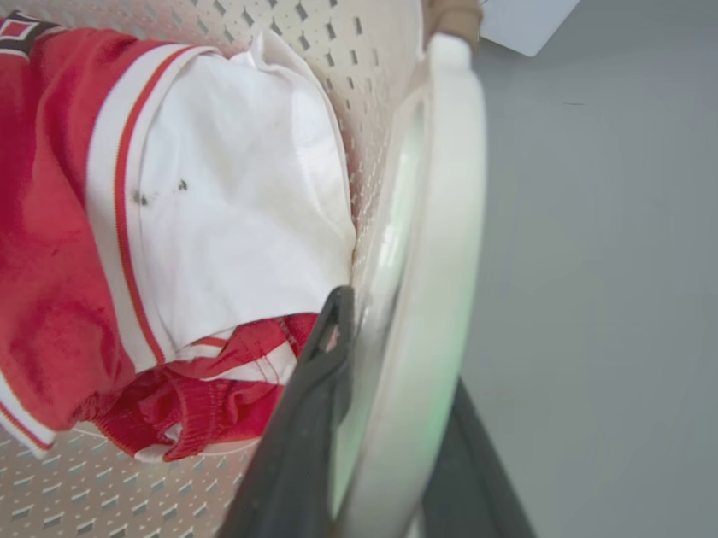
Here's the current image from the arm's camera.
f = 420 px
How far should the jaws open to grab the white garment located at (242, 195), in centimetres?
Just about 8.2 centimetres.

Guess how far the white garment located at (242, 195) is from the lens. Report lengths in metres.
I'd estimate 0.158 metres.

